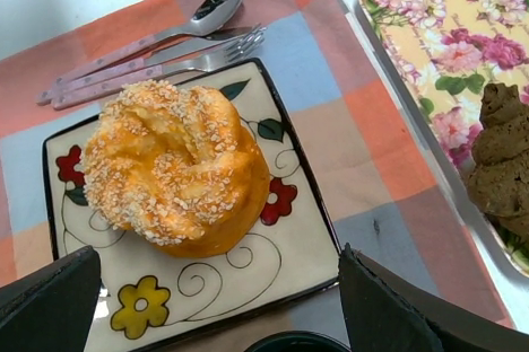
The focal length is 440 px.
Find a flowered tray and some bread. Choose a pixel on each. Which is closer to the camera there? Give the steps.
Flowered tray: at (477, 11), depth ≈ 37.5 cm
Bread: at (175, 172), depth ≈ 31.1 cm
Compare the depths: 31.1 < 37.5
Closer to the camera: bread
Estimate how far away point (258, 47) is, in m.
0.407
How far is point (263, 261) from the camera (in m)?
0.327
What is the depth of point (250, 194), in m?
0.299
